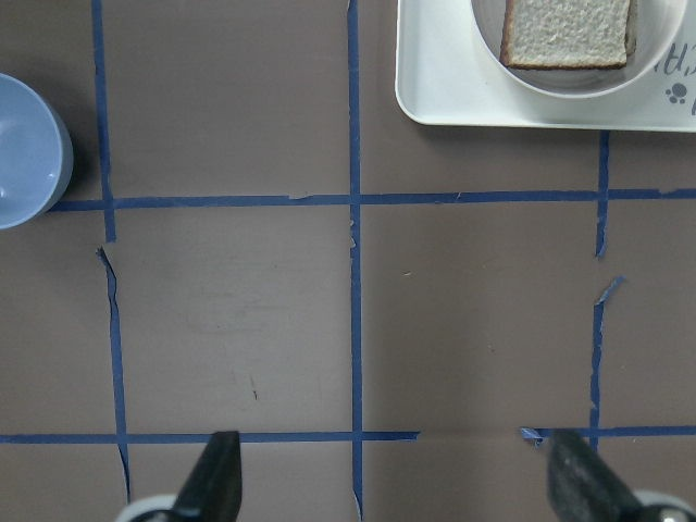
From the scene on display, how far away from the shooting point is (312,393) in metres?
0.511

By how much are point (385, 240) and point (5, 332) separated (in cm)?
39.3

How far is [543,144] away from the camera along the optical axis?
1.590ft

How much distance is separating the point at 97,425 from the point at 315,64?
1.388 ft

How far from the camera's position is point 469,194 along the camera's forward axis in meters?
0.490

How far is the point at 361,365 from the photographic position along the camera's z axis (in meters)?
0.508

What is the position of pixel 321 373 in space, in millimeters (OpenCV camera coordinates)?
(-30, 112, 509)

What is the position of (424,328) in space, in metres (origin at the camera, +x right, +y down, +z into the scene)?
(0.074, 0.066, 0.503)

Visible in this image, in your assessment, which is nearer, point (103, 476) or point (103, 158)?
point (103, 158)

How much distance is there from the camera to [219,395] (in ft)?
1.680

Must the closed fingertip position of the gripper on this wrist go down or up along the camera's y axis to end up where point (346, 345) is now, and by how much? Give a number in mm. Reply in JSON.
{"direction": "down", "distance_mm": 25}

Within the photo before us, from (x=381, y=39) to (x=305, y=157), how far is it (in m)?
0.131

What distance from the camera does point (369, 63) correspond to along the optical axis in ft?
1.571

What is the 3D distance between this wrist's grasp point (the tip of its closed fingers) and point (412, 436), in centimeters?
37.8

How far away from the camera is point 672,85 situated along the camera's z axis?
47.9 cm

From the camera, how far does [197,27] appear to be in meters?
0.476

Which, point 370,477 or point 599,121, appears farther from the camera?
point 370,477

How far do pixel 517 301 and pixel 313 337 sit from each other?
20.5cm

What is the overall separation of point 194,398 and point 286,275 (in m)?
0.158

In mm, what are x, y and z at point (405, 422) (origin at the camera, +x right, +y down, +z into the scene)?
(55, 162, 513)

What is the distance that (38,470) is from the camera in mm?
522

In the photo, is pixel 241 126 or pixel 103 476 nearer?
pixel 241 126

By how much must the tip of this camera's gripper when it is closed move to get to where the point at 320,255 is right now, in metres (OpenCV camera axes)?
(-0.043, -0.065, 0.337)

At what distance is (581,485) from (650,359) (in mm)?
449

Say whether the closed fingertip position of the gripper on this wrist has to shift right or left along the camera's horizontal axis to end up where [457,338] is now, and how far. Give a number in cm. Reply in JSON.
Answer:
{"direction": "right", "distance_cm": 9.4}
